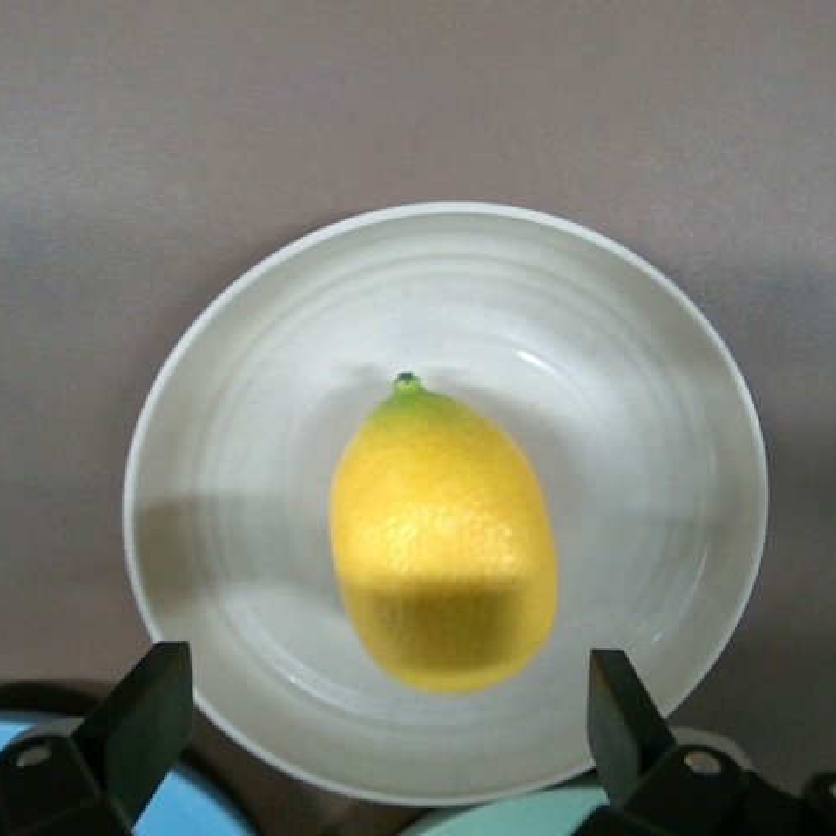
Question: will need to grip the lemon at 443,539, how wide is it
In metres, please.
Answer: 0.057 metres

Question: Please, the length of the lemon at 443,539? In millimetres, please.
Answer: 89 millimetres

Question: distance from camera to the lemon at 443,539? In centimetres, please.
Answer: 16.6 centimetres

